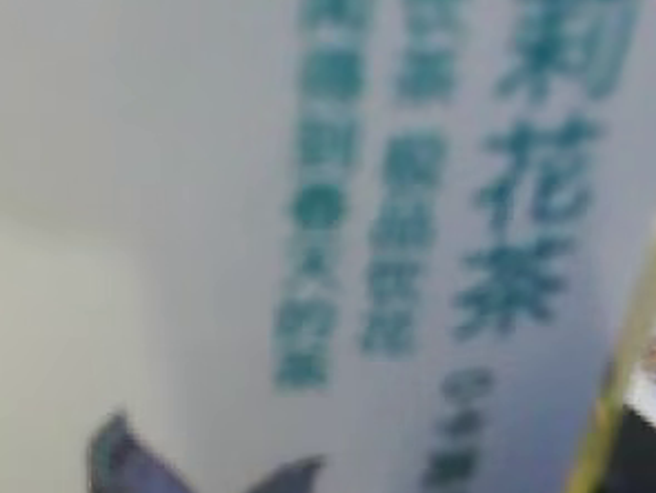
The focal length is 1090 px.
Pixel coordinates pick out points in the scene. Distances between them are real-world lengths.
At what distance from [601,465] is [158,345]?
4.3 cm

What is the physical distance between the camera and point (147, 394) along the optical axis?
0.195 feet

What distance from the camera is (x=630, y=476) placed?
0.087 metres

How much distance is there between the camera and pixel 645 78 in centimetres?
5.1

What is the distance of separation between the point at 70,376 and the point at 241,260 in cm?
1.3

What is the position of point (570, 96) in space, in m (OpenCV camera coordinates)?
(0.011, -0.007, 0.050)

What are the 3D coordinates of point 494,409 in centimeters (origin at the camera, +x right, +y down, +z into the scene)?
(0.9, 0.9, 6.4)

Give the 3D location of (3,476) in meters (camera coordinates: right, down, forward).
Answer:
(-0.019, 0.014, 0.066)

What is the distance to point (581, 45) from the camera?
0.049 m

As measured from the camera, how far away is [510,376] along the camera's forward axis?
62 mm

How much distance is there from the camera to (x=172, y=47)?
0.046m

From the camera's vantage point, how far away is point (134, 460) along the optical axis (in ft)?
0.207

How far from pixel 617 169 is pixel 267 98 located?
0.72 inches

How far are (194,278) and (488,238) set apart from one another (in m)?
0.015

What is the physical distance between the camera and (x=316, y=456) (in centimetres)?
6.3

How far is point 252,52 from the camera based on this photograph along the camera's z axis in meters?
0.046
